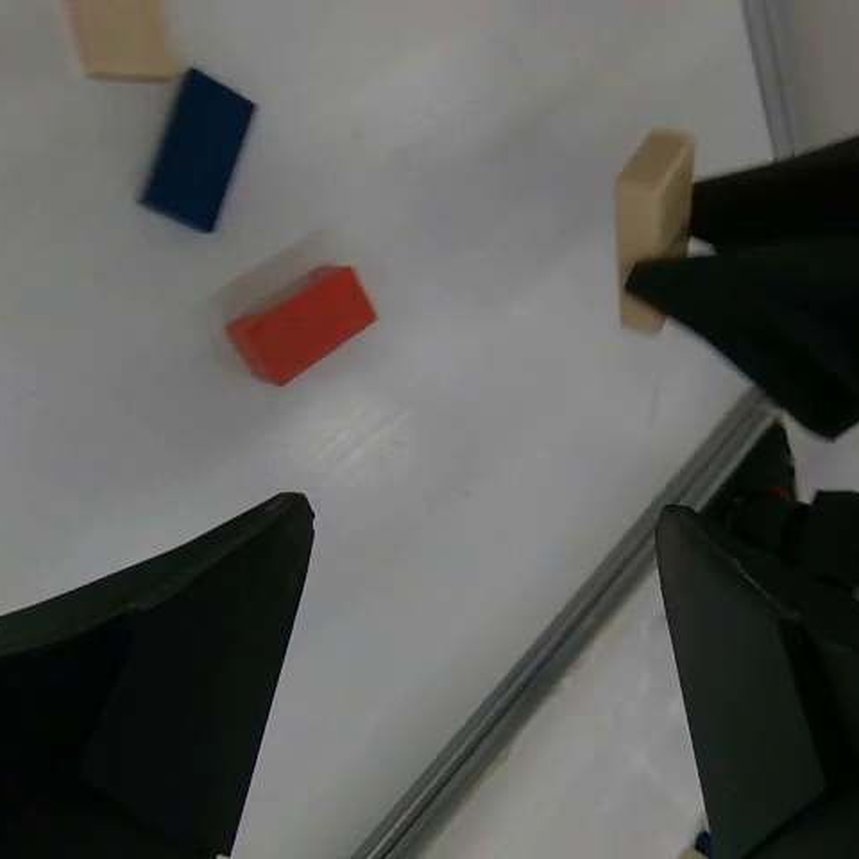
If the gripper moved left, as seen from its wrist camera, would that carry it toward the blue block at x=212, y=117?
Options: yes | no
yes
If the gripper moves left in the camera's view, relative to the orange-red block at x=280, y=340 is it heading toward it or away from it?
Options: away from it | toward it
toward it
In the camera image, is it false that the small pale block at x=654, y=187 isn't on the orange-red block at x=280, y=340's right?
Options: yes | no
yes
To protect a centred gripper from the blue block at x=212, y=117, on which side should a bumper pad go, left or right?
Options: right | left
left
